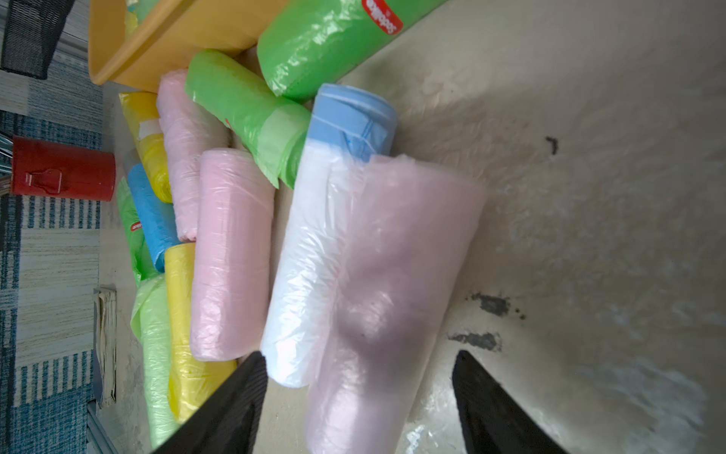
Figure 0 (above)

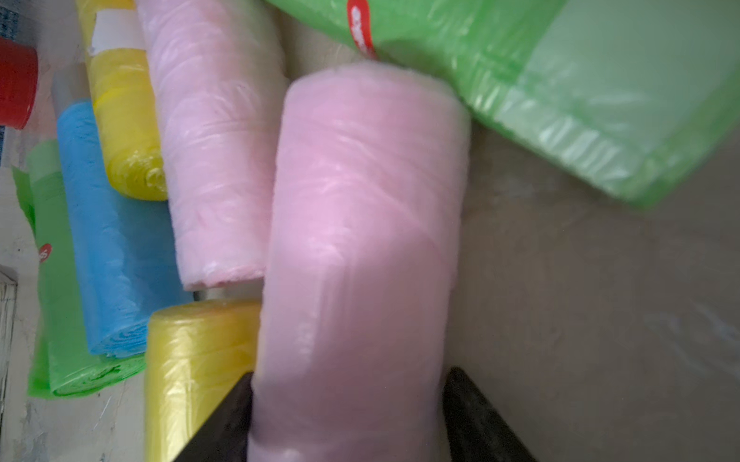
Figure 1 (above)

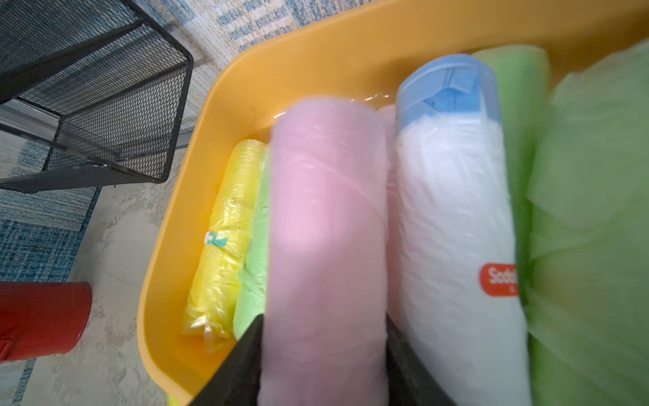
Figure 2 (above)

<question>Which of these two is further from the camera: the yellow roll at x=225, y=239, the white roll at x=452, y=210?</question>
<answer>the yellow roll</answer>
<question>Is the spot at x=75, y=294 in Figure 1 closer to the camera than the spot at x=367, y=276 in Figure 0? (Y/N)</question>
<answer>N</answer>
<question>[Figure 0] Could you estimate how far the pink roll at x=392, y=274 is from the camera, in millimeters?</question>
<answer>97 millimetres</answer>
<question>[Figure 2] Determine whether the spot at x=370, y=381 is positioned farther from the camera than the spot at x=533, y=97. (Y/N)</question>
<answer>N</answer>
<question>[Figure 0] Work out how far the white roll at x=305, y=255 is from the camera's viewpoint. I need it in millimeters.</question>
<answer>128 millimetres</answer>
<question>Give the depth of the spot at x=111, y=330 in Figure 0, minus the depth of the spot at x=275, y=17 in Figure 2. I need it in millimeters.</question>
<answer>252 millimetres</answer>
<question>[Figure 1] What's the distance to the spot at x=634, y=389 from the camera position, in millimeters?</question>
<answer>85 millimetres</answer>
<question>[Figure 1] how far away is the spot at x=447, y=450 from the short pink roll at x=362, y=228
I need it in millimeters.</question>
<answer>68 millimetres</answer>
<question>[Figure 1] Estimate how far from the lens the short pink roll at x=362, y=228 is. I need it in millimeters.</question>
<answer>77 millimetres</answer>
